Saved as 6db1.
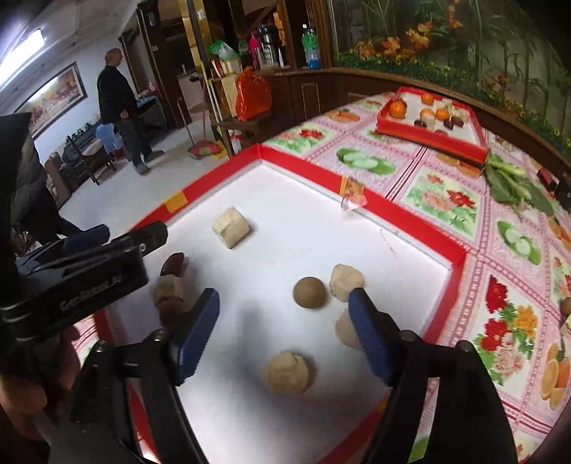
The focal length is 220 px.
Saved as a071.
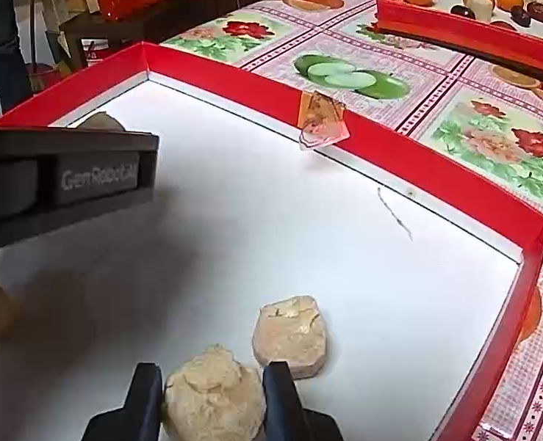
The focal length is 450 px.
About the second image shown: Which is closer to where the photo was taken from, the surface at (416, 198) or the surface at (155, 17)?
The surface at (416, 198)

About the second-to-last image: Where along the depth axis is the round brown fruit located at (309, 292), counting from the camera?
13.7 cm

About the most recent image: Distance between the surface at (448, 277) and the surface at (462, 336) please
2.8 cm

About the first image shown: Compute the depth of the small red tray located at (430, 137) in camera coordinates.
26.4 cm

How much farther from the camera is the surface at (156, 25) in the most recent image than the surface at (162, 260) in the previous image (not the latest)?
107.4 cm

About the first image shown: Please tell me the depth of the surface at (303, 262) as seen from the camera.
17.6 cm

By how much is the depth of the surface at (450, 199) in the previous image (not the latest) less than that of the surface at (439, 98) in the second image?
8.4 cm

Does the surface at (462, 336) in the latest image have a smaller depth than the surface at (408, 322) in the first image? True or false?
False

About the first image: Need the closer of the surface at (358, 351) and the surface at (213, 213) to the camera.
The surface at (358, 351)

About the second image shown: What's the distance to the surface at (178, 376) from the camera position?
11.1 cm

